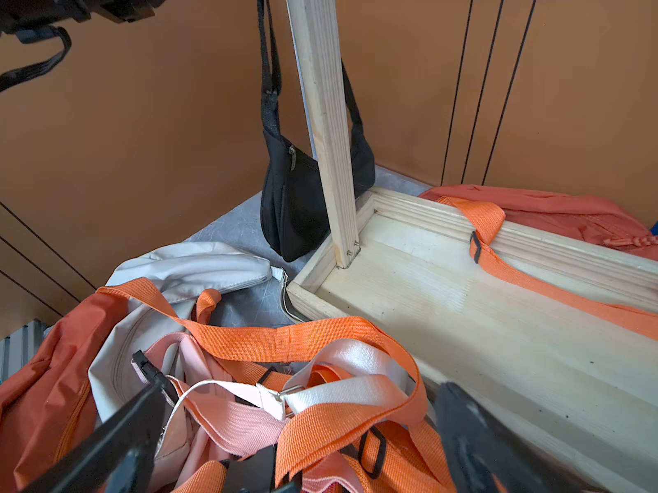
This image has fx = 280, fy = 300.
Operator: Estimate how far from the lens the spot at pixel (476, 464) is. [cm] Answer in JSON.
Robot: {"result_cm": 8.4}
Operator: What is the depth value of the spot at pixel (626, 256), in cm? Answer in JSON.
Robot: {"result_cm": 34.7}
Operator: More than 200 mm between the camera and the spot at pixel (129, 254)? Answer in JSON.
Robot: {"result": true}
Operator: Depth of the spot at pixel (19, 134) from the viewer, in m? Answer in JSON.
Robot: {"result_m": 0.355}
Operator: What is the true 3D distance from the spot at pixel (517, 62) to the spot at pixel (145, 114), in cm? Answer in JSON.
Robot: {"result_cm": 58.1}
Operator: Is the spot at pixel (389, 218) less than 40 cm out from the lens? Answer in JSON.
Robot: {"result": false}
